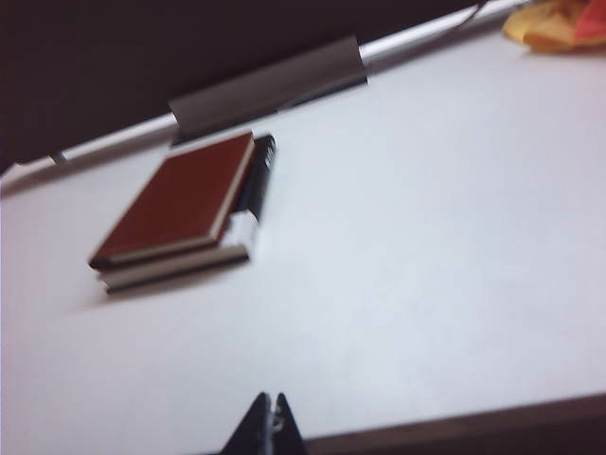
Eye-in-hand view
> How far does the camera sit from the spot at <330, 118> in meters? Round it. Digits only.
0.64
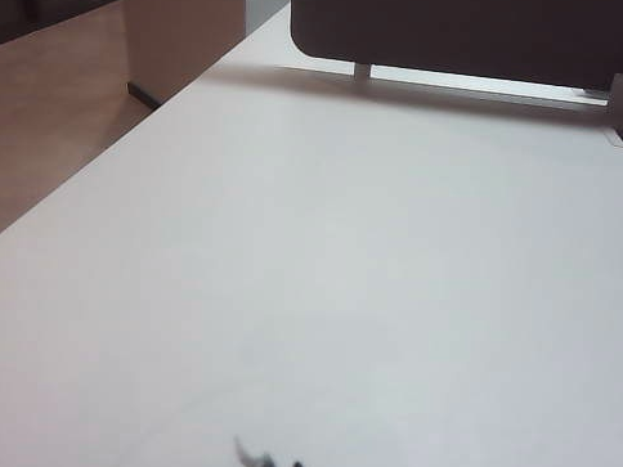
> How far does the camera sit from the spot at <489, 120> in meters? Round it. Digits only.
0.70
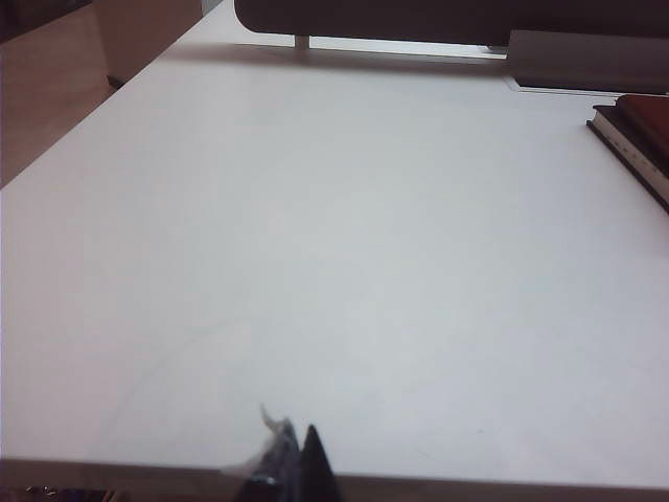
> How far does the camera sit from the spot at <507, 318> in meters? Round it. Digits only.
0.30
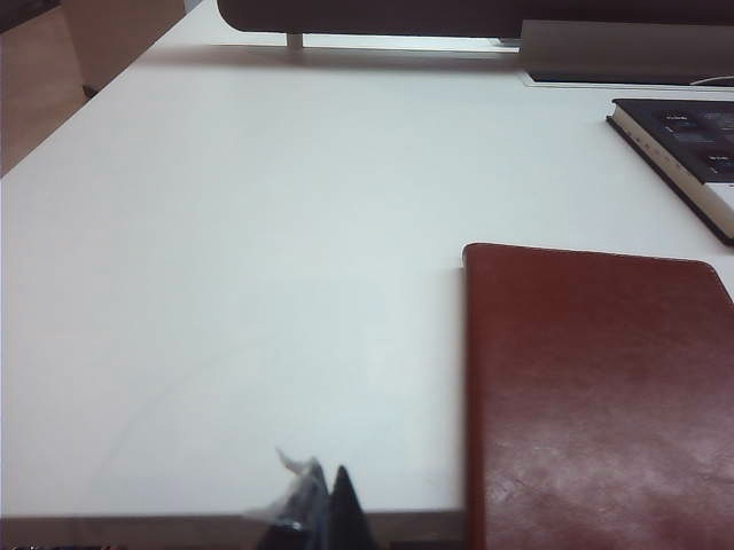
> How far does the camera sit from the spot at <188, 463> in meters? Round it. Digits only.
0.23
